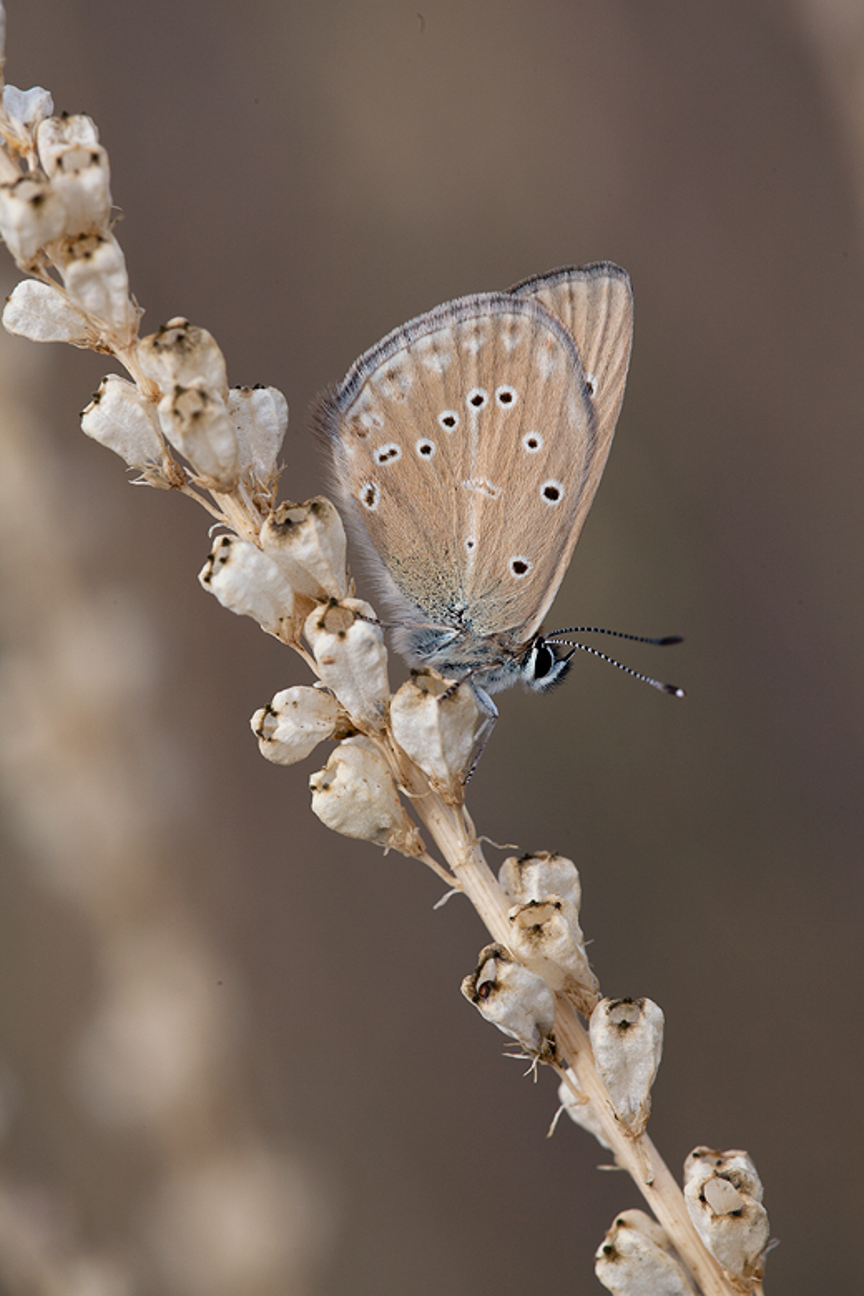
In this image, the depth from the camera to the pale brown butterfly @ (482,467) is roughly five centimetres.
